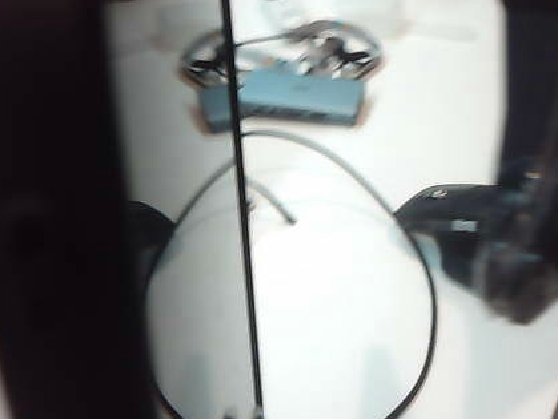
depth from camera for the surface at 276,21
Approximately 28.2 in.
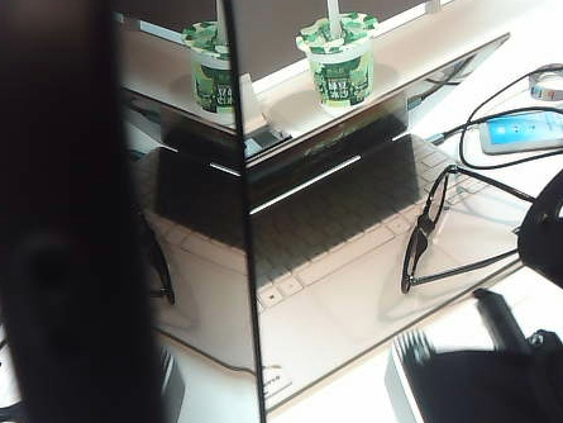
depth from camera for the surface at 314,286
Approximately 19.3 in.
